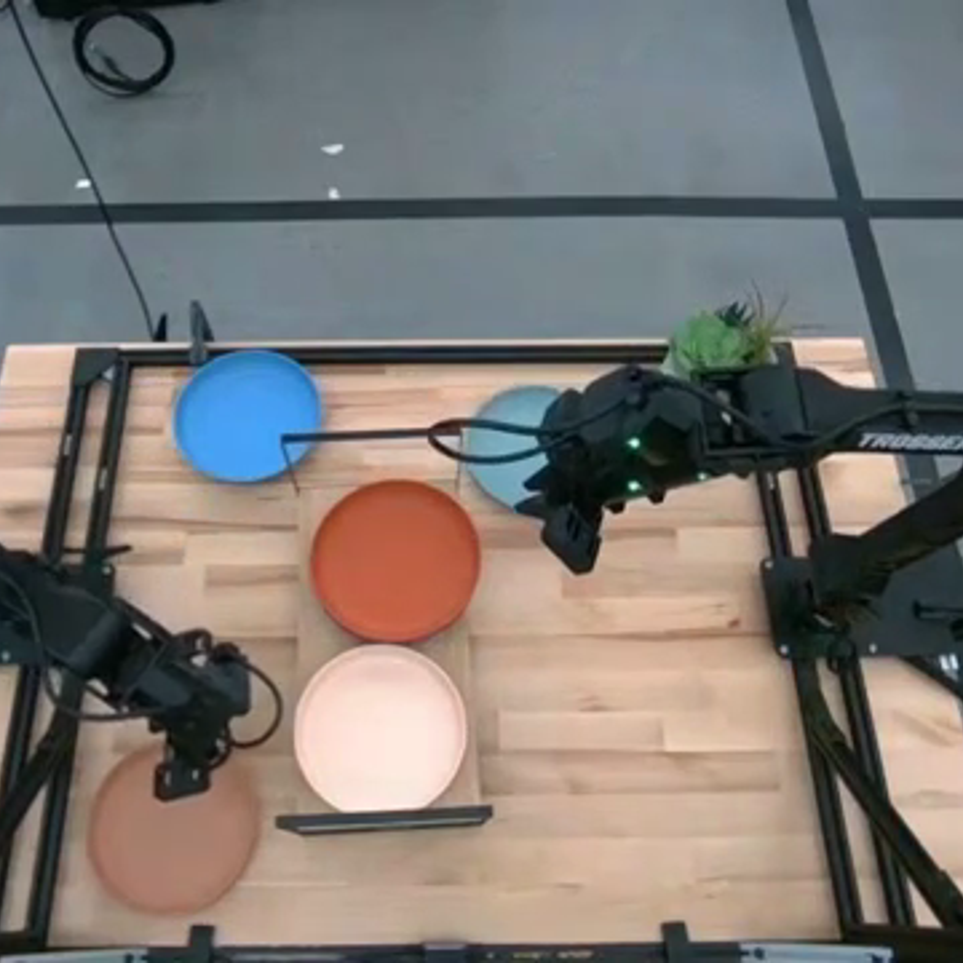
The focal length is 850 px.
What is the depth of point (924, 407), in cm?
63.3
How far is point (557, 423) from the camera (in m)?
0.70
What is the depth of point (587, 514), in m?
0.72
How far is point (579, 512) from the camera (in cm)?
70.9
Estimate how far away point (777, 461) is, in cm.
62.0
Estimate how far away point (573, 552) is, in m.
0.70
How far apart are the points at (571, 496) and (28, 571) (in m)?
0.47
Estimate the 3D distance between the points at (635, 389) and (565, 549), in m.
0.15
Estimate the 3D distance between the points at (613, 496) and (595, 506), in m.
0.02
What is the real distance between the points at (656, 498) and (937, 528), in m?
0.28
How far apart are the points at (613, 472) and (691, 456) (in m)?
0.07
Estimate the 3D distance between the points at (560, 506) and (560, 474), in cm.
10.1
